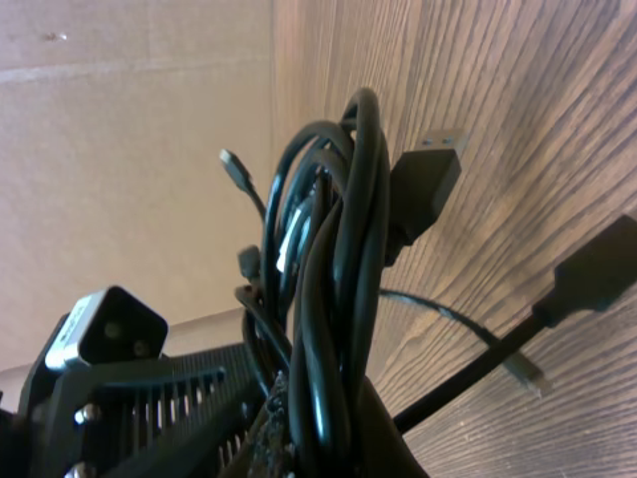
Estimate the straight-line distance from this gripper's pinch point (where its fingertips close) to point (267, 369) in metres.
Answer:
0.058

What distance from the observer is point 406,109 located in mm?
289

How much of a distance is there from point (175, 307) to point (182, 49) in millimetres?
603

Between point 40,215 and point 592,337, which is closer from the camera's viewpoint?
point 592,337

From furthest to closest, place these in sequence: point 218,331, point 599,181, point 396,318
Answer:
point 218,331 → point 396,318 → point 599,181

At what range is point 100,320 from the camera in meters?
0.204

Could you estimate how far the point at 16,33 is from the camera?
1.422 ft

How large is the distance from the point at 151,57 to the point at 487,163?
425 millimetres

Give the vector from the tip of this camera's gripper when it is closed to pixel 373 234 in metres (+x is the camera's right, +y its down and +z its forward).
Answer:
(0.007, -0.035, -0.004)

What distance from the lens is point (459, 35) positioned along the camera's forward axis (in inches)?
8.78

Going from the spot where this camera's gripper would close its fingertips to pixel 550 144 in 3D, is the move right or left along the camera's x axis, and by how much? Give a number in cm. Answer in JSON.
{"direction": "right", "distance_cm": 10.0}

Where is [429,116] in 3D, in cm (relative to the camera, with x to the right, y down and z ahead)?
(7.0, -7.7, 26.8)

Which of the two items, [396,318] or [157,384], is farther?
[396,318]

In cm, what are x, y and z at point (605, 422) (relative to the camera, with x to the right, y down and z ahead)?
(13.7, 8.8, 19.8)

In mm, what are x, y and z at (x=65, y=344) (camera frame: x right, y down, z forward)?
(-111, 46, 194)

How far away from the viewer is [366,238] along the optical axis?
91 millimetres

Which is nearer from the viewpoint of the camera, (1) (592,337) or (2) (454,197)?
(1) (592,337)

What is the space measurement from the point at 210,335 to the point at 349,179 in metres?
1.028

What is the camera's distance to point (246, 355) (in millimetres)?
156

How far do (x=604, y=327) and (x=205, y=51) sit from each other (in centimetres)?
49.4

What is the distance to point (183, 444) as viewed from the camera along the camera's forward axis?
13.9 centimetres

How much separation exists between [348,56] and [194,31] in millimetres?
233

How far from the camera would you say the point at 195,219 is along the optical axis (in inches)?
29.41

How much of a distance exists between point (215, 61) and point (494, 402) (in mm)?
475

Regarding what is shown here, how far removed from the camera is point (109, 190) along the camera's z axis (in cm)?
63.0

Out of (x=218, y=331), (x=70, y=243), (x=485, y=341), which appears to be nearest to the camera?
(x=485, y=341)

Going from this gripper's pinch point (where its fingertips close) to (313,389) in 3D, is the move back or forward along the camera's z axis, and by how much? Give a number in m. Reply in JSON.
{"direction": "back", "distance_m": 0.019}
